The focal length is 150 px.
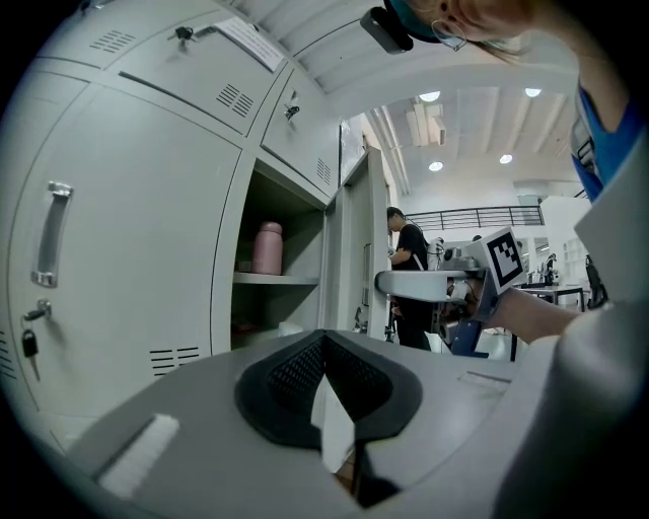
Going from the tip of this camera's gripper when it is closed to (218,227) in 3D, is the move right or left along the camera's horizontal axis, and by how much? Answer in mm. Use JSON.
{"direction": "left", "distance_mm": 161}

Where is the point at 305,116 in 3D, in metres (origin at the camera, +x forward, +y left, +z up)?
(0.350, 0.054, 0.414)

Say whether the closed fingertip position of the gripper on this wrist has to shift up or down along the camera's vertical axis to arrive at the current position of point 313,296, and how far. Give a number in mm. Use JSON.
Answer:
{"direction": "down", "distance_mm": 69}

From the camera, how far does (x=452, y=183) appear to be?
13.837 ft

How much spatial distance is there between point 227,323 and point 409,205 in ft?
22.059

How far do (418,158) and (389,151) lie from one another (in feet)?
4.306

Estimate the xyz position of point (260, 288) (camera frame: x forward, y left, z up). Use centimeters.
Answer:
(64.2, 28.4, -13.6)

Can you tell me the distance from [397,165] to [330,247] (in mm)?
5757

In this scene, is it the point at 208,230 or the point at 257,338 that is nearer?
the point at 208,230

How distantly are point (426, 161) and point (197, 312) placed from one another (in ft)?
21.876

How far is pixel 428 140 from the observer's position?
3.610 m

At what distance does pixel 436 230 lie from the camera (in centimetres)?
488.6

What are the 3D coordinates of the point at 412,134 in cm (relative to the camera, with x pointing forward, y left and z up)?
(353.4, -267.9, 377.4)

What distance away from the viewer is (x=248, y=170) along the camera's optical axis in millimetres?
231

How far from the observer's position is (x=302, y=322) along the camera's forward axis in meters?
0.486

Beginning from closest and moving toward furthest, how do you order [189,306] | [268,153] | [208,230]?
[189,306] → [208,230] → [268,153]

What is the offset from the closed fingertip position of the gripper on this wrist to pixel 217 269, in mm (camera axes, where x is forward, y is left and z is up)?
(82, 160, 37)

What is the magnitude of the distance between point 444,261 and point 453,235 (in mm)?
6282

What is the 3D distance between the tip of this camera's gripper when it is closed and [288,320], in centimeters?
47.3

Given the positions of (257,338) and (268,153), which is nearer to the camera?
(268,153)

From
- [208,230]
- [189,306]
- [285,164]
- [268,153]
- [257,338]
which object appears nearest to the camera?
[189,306]

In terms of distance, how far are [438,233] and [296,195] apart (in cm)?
621.3

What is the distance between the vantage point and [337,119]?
52.1cm

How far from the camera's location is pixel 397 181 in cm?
519.6

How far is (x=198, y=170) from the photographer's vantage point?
16.2cm

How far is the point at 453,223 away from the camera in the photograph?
4.557 meters
